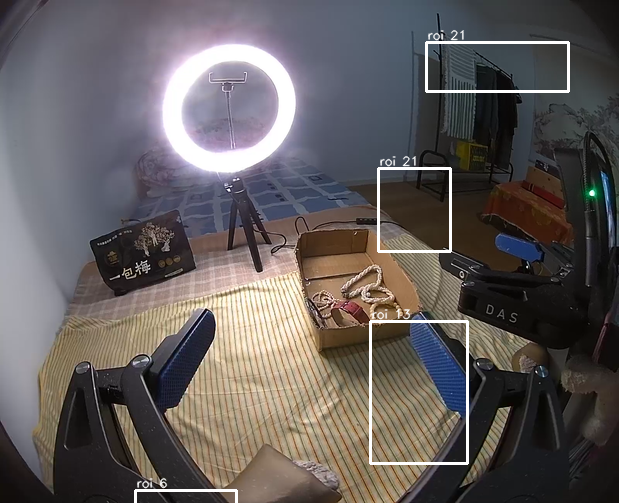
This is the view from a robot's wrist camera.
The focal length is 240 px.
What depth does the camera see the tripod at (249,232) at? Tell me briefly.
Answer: Roughly 49.9 centimeters.
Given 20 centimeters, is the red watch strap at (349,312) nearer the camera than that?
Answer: no
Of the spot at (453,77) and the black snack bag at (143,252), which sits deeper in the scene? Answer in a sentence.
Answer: It would be the spot at (453,77).
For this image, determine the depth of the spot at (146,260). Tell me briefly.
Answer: 43.5 centimeters or so.
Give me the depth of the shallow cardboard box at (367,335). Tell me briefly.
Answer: Approximately 31.3 centimeters.
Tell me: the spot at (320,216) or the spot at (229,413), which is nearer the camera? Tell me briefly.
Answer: Looks like the spot at (229,413).
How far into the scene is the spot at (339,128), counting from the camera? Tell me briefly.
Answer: Looks like 172.0 centimeters.
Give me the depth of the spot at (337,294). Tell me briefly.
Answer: Close to 42.9 centimeters.
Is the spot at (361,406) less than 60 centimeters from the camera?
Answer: yes
